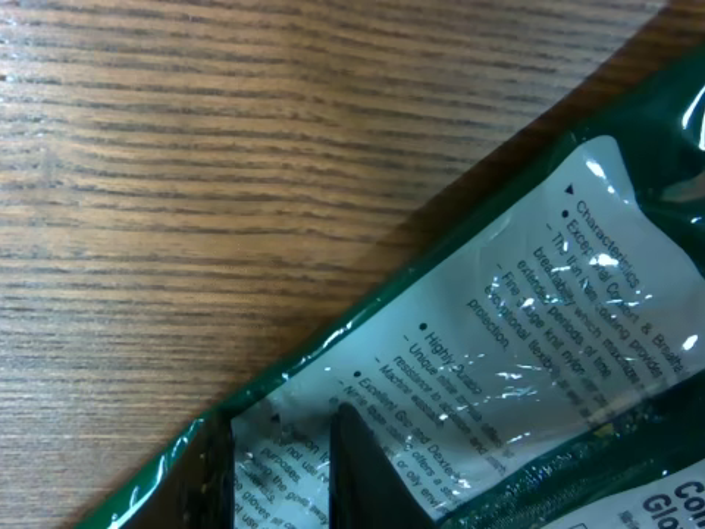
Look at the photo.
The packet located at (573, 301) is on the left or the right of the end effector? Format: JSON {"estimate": "right"}
